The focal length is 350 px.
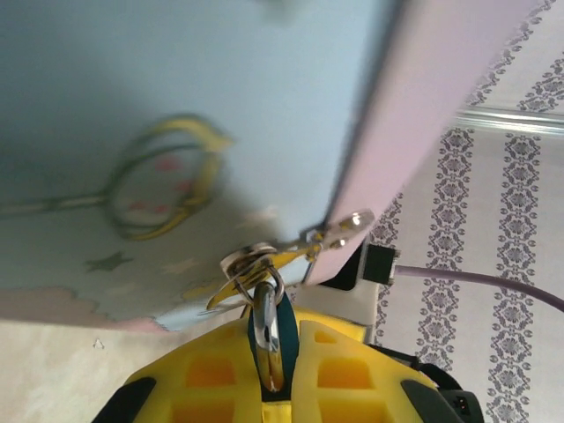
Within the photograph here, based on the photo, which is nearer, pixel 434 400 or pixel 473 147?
pixel 434 400

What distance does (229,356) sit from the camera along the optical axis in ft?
0.233

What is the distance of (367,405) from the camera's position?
0.061 metres

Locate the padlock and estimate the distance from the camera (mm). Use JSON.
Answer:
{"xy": [267, 339], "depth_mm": 71}

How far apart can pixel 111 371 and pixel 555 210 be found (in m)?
0.847

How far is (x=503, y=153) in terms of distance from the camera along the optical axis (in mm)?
758

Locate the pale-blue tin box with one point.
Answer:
(176,106)

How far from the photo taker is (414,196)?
767mm

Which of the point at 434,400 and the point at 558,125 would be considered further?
the point at 558,125

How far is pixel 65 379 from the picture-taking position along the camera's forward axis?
18.3 centimetres

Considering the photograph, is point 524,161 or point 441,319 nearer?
point 441,319

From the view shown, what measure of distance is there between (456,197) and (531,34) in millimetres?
320

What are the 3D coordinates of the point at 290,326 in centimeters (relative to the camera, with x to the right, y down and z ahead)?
(0.3, 2.6, 8.2)

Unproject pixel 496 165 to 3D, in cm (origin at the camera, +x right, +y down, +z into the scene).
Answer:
(48.4, -10.8, 75.4)

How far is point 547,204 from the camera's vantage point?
28.13 inches

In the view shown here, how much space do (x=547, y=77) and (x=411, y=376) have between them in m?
0.808

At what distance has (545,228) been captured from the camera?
703 mm

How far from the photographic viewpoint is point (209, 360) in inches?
2.75

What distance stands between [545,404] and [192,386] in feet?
2.695
